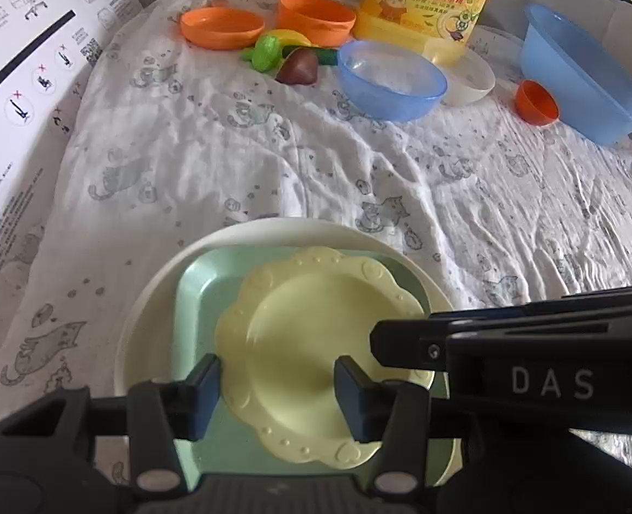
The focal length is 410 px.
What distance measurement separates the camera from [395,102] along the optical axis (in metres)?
0.321

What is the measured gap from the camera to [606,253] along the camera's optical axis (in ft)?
1.150

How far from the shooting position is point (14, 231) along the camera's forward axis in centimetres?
24.3

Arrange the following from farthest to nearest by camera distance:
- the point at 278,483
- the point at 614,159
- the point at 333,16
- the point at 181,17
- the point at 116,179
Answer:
the point at 614,159
the point at 333,16
the point at 181,17
the point at 116,179
the point at 278,483

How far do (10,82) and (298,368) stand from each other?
336 millimetres

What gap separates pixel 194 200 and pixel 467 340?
0.213 metres

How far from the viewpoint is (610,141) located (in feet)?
1.612

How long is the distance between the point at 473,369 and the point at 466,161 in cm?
31.4

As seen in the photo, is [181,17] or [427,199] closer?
[427,199]

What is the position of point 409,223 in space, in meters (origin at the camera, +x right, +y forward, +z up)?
(0.069, 0.294, 0.025)

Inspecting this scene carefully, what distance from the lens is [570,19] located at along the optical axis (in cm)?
52.9

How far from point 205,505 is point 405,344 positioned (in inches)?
4.13

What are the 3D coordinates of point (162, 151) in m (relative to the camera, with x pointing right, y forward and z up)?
(-0.114, 0.282, 0.081)

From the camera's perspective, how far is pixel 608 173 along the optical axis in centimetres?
46.2

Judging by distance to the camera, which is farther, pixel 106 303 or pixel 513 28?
pixel 513 28

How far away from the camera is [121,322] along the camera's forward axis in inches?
8.06

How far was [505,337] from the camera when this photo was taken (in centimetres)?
8.5
